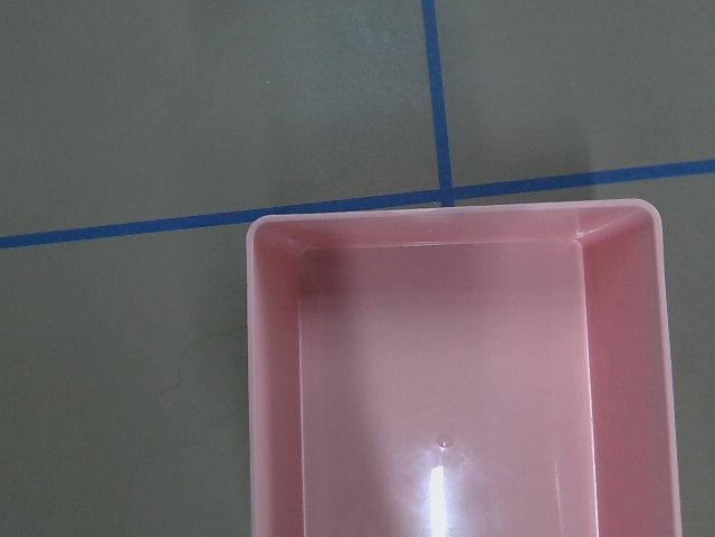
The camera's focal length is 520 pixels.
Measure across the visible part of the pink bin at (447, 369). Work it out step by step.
True size: about 24.6 cm
Opposite edges: (250, 375), (671, 367)
Size in the image = sqrt((671 - 250)^2 + (375 - 367)^2) = 421 px
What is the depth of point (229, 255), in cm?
42.6
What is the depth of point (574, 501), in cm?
38.8
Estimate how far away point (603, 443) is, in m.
0.377
